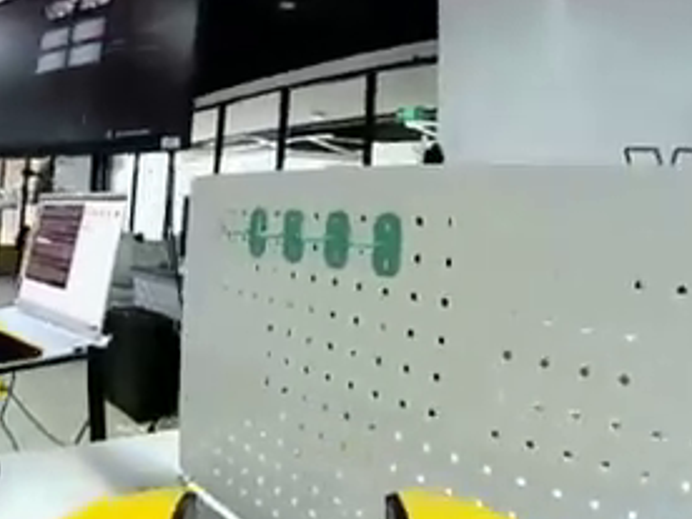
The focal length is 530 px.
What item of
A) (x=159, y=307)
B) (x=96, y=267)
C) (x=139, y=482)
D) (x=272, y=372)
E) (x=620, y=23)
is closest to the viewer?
(x=272, y=372)

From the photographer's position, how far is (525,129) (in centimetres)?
274.6

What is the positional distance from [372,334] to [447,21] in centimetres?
310.7

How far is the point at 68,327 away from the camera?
812 millimetres

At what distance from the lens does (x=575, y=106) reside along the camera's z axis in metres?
2.584

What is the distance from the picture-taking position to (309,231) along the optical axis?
1.436 ft

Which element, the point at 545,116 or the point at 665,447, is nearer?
the point at 665,447

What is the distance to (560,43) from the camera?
2611mm

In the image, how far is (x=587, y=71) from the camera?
2.530 metres

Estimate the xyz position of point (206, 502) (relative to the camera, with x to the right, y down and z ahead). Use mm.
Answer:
(-153, 281, 549)

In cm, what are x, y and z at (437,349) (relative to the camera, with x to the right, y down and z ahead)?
(6.2, 6.0, 34.9)

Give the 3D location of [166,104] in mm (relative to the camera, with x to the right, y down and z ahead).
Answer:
(-243, -215, 677)

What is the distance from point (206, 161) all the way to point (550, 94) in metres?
3.623

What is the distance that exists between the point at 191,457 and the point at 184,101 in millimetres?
461

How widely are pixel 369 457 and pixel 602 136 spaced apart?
8.592ft

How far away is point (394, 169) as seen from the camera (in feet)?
1.230

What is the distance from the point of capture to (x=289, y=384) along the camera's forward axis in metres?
0.452

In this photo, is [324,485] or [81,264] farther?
[81,264]

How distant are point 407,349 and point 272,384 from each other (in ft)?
0.522

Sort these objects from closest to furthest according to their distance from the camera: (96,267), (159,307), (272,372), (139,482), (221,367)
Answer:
(272,372) < (221,367) < (139,482) < (96,267) < (159,307)

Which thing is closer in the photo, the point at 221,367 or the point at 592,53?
the point at 221,367

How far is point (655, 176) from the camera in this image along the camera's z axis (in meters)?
0.249

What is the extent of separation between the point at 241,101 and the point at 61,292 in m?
4.642
